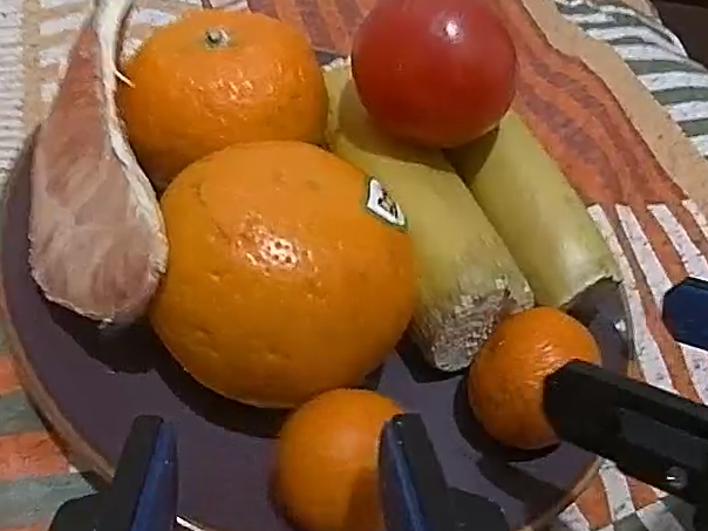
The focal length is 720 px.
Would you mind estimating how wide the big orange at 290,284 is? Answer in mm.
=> 57 millimetres
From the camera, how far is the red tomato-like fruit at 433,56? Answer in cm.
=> 19.1 centimetres
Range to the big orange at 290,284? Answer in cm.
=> 15.2 centimetres
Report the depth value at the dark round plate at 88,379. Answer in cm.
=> 16.9 centimetres
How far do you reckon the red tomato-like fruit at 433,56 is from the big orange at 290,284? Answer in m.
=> 0.082 metres
